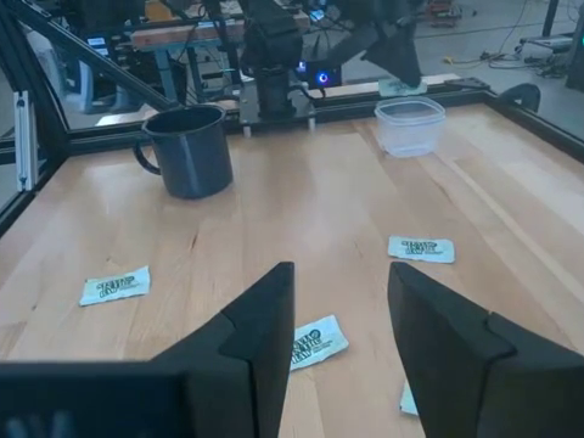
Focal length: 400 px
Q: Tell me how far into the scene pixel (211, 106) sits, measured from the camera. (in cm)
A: 52.1
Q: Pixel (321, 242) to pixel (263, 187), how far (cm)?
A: 14.5
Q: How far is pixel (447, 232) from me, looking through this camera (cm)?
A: 39.4
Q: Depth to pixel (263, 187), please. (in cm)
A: 51.4
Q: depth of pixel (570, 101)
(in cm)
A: 311.1
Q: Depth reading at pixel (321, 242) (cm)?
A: 40.4
